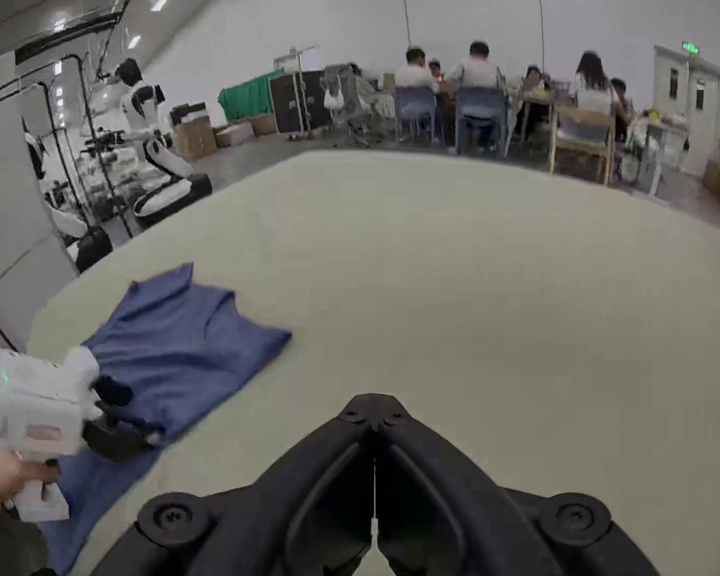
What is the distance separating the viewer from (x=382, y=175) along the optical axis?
35.30 inches

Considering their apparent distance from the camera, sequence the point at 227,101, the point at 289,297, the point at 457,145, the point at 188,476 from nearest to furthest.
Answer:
the point at 188,476, the point at 289,297, the point at 457,145, the point at 227,101

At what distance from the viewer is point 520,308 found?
0.37 m

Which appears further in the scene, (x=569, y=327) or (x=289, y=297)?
(x=289, y=297)

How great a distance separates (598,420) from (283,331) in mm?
401

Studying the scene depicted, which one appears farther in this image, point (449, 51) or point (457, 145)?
point (449, 51)

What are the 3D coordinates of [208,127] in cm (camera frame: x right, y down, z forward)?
(-360.8, -372.3, 559.6)

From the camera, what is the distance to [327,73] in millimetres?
2878

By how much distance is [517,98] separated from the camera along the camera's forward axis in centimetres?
231.5

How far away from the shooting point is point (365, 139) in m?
3.61

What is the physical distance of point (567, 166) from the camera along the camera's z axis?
2.50 meters

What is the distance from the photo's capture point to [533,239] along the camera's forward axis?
0.50 meters

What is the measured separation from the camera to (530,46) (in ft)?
10.49

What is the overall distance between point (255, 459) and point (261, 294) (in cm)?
27.9

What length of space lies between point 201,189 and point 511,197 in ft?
7.85

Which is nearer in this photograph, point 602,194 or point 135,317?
point 135,317

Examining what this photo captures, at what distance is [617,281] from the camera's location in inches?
14.64

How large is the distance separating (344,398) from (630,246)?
0.65m

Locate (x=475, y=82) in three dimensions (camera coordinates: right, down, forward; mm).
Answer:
(1044, -1887, 2096)

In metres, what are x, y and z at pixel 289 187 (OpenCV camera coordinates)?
(-0.237, -0.331, 0.916)

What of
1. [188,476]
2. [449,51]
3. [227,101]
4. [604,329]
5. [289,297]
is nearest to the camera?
[188,476]

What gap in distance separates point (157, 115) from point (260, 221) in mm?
1957

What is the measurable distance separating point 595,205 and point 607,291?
415 millimetres
